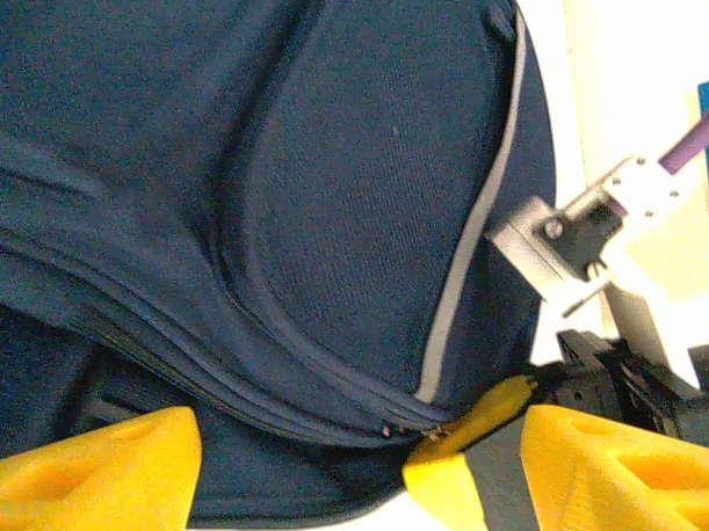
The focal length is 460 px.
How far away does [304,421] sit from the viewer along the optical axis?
0.140 m

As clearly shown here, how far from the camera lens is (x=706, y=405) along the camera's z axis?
0.412 ft

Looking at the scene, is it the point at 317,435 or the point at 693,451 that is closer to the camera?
the point at 693,451

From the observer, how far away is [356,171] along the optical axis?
15.7 centimetres

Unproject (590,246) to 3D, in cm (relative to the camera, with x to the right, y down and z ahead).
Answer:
(7.9, -0.6, 15.1)

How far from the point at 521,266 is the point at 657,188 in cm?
4.7

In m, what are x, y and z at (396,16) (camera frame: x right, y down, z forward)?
(0.016, -0.095, 0.171)

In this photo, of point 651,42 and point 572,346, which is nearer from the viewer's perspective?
point 572,346

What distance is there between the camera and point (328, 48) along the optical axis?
0.152 m

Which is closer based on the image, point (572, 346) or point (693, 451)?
point (693, 451)

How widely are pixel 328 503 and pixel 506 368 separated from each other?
0.093m

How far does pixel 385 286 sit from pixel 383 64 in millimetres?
82

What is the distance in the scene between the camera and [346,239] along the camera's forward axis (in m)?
0.153

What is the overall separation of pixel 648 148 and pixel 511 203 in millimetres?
527

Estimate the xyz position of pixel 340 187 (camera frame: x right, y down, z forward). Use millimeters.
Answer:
(-5, -26, 153)

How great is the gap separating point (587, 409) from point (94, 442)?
5.77 inches

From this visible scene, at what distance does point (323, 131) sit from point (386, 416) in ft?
0.331

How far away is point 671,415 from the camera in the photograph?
13.0cm

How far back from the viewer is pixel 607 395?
6.02 inches

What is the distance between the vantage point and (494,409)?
0.177 metres

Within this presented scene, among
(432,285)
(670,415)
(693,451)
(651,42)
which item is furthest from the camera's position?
(651,42)

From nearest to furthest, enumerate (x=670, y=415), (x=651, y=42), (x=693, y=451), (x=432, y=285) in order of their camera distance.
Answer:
1. (x=693, y=451)
2. (x=670, y=415)
3. (x=432, y=285)
4. (x=651, y=42)

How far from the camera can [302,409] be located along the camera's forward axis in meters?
0.141
